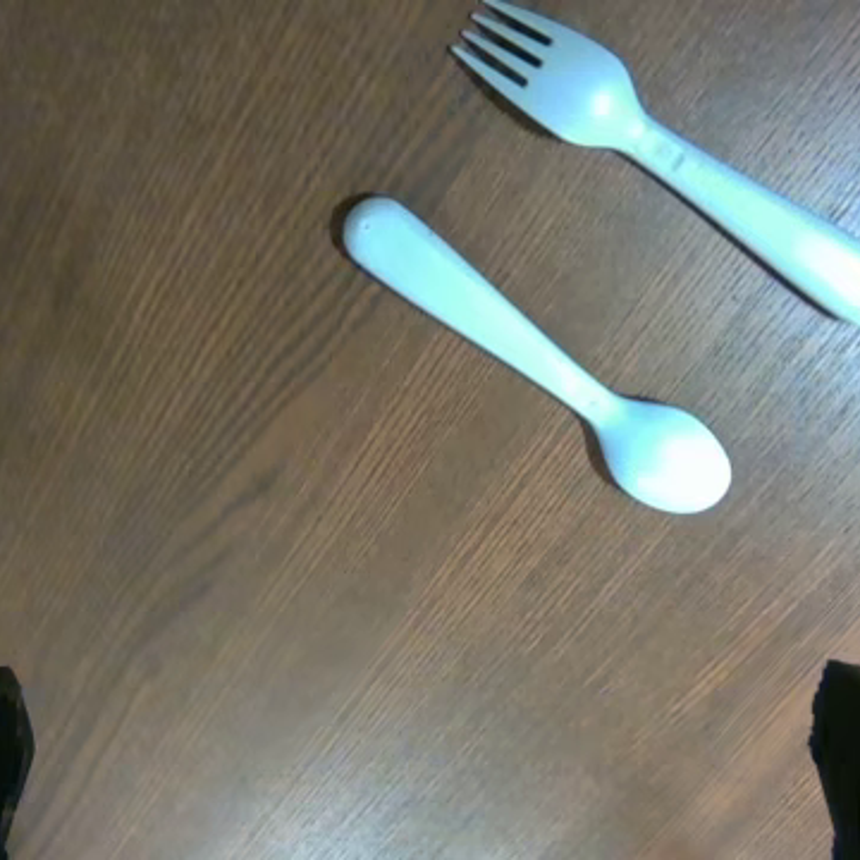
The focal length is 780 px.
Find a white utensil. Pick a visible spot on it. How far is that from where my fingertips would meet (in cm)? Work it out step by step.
Where the fingertips would meet: pixel (399, 711), depth ≈ 9.5 cm
White utensil: pixel (665, 457), depth ≈ 26.0 cm
Forward = object depth - fingertip depth = 26.0 - 9.5 = 16.5 cm
Right of the fingertips ≈ 8.9 cm
Down from the fingertips ≈ -2.5 cm
Total distance = √(forward² + right² + down²) = √(16.5² + 8.9² + (-2.5)²) = 18.9 cm
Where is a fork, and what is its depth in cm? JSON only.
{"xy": [560, 75], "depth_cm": 22.0}
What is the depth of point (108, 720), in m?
0.310
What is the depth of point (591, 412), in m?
0.262
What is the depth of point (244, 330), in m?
0.255
